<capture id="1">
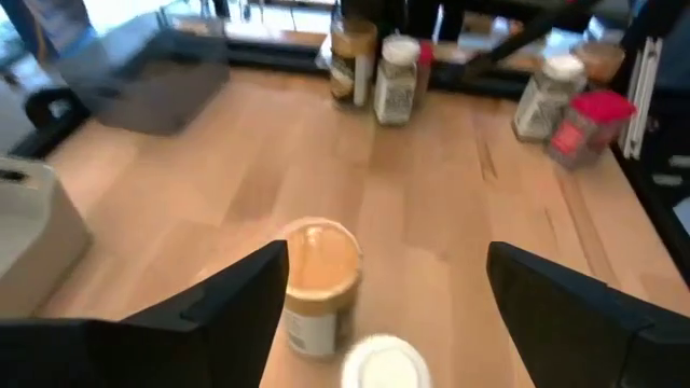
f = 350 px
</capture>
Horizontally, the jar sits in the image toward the right.
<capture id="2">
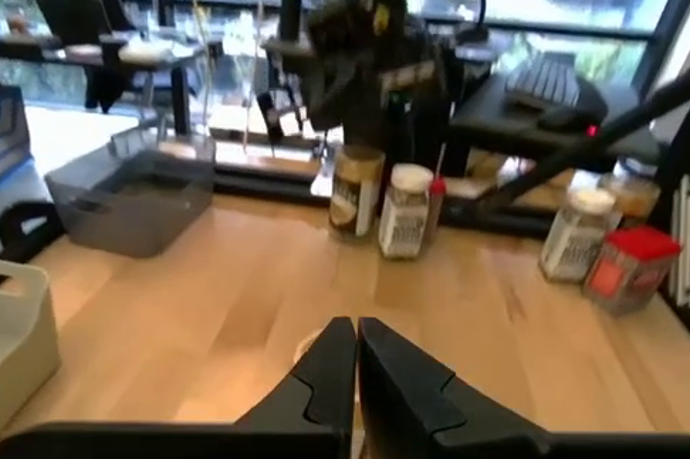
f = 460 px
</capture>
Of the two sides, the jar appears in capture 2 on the right.
